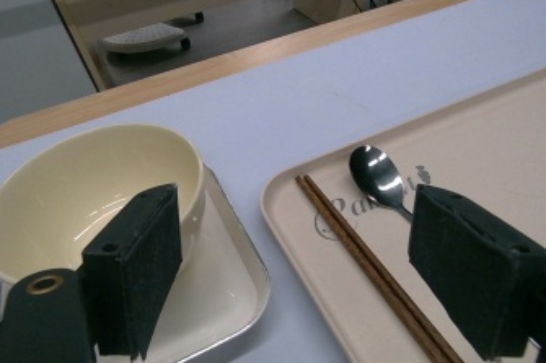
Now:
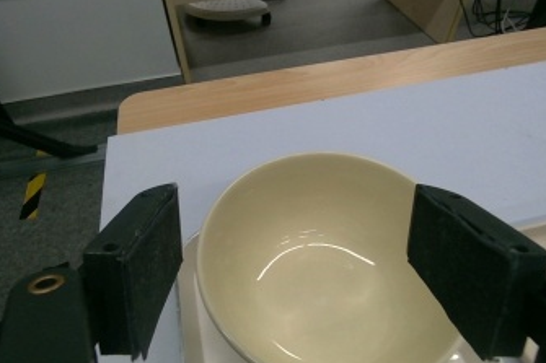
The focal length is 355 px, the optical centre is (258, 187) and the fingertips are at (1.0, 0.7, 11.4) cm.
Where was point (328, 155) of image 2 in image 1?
[114, 127]
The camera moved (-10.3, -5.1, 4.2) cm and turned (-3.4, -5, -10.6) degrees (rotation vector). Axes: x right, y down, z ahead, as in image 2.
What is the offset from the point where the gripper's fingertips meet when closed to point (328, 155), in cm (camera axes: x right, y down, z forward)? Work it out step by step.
In image 1: (114, 127)
Lens distortion: small
Without the rotation = (114, 127) rotated by (3.4, 5, 10.6) degrees = (162, 85)
Disparity in x = 162 - 328 = -166 px
Pixels from centre = 162 - 258 = -96 px
Depth = (focal length · move right - pixels from centre · move ahead) / disparity = (355 · (-10.3) - (-96) · 4.2) / (-166) = (-3656.5 - (-403.2)) / (-166) = -3253.3 / (-166) = 19.6 cm
Right of the camera = (x - centre x) · depth / focal length = (328 - 258) · 19.6 / 355 = 3.9 cm
Down from the camera = (y - centre y) · depth / focal length = (155 - 187) · 19.6 / 355 = -1.8 cm
Offset = (right, down, depth) - fingertips = (3.9, -1.8, 19.6) - (1.0, 0.7, 11.4) = (2.9, -2.5, 8.2) cm
Would closing now pinch that exact spot? no
